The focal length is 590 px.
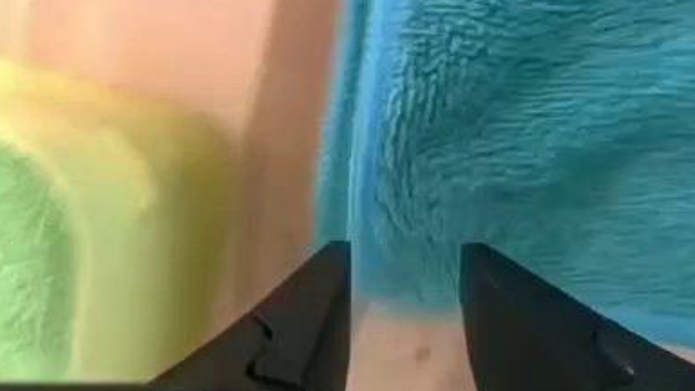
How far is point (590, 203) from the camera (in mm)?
126

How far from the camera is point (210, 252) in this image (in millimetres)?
157

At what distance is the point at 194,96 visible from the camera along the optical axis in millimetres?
153

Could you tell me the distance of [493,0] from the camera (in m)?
0.119

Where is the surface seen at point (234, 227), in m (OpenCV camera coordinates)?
(-0.031, 0.008, 0.161)

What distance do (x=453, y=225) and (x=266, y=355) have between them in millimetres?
79

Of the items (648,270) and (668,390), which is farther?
(648,270)

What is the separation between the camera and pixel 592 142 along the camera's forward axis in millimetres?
121

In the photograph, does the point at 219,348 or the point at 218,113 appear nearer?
the point at 219,348

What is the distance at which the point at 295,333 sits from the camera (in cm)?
6.9

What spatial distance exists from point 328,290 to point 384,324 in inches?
2.94

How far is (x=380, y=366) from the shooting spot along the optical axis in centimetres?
15.8

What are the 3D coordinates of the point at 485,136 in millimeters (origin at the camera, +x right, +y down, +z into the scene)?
(30, -13, 128)

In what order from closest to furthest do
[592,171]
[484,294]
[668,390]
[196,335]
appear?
[668,390], [484,294], [592,171], [196,335]

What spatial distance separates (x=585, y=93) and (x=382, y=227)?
54 millimetres

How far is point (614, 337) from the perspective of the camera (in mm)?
70

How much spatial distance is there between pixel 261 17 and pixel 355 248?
61mm
